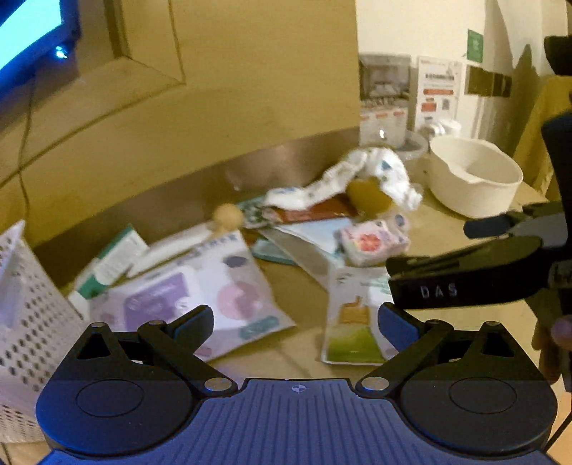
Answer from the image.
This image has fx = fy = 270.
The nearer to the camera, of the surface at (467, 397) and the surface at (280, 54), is the surface at (467, 397).
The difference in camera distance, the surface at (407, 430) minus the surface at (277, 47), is -9 inches.
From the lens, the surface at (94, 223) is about 12 inches away.
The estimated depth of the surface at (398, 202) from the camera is 11 inches.
